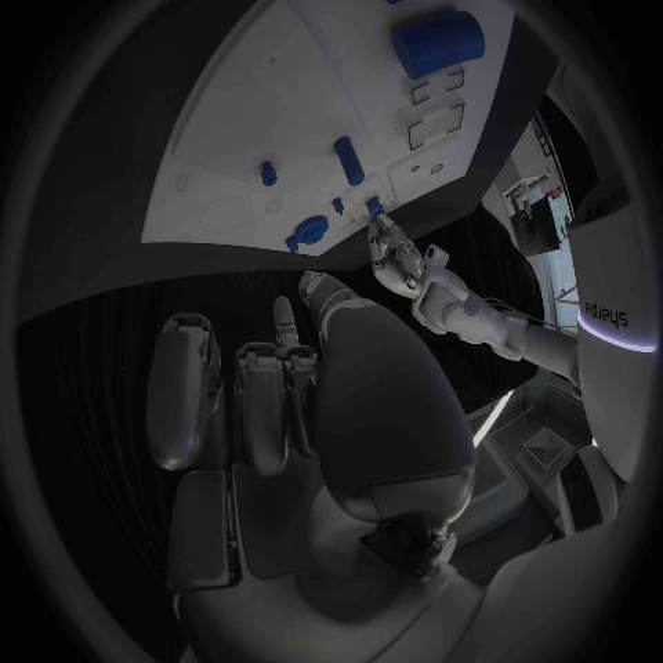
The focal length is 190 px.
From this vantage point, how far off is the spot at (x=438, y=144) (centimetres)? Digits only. 17.7
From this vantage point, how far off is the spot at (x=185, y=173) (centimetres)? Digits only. 10.9
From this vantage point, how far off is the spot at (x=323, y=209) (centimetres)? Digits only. 27.7
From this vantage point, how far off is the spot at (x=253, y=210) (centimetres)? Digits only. 20.9
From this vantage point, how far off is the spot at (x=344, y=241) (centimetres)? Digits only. 47.6
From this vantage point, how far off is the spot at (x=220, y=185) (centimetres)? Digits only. 14.6
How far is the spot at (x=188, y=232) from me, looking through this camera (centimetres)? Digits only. 17.9
